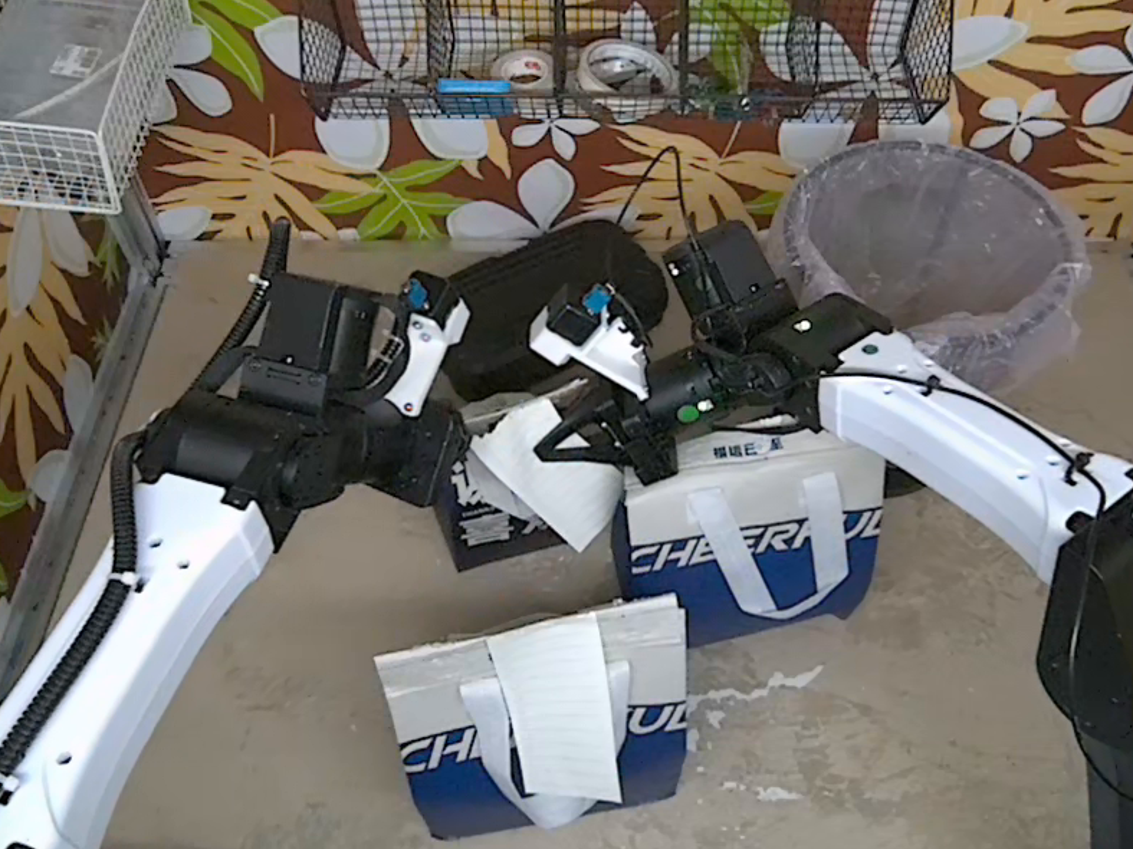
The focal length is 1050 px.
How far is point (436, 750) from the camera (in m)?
0.706
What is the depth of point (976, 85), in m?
1.101
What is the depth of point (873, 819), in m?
0.838
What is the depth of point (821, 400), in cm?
64.8
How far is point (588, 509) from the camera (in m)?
0.824
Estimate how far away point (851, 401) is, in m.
0.626
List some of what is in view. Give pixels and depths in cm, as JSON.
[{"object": "tape roll in basket", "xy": [627, 75], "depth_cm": 99.2}, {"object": "black wire basket", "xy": [443, 0], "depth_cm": 98.1}, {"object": "front white receipt", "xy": [554, 680], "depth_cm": 67.8}, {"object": "blue item in black basket", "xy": [459, 95], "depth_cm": 91.0}]
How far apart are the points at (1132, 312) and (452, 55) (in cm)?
80.0
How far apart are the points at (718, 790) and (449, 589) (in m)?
0.291
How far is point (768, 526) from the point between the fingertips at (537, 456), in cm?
18.3
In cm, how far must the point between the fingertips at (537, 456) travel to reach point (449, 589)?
22.1
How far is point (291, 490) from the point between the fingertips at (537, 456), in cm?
29.3
